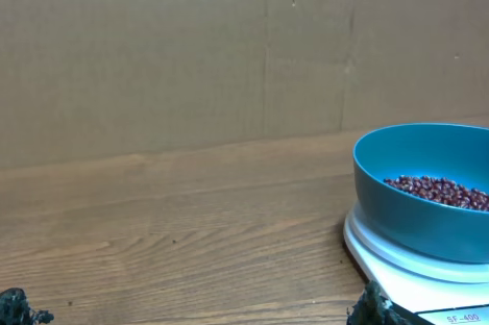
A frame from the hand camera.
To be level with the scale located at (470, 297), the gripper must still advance 0.127 m.
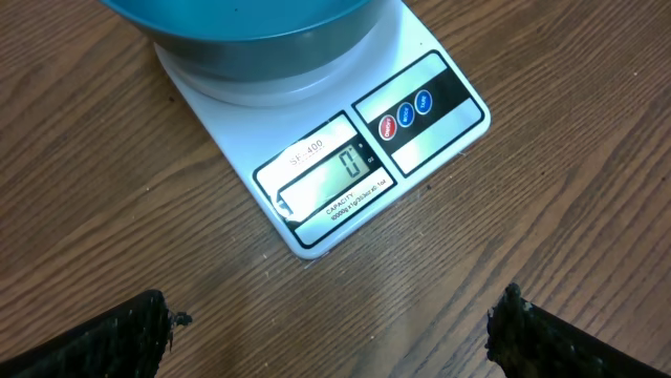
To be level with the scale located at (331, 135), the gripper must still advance 0.127 m.
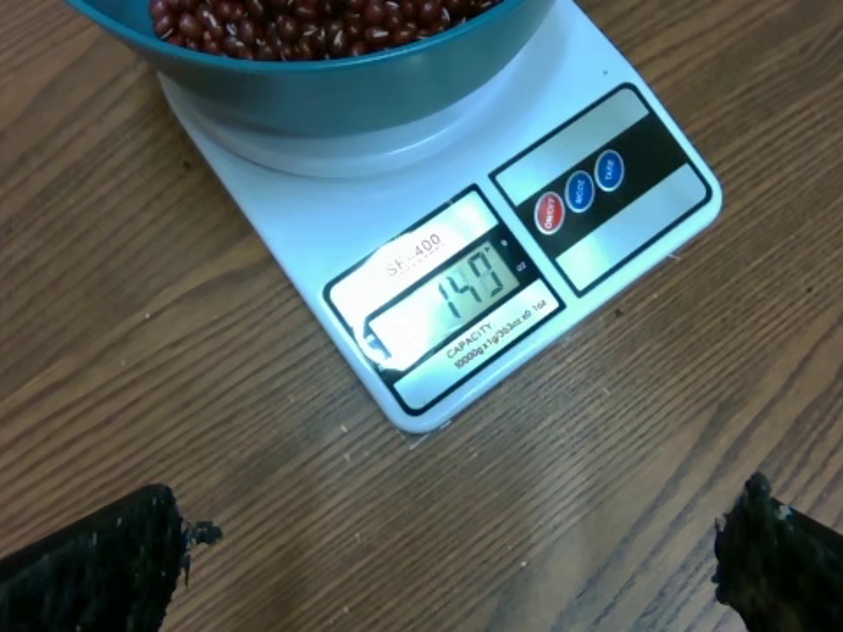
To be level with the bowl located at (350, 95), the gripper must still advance 0.083 m.
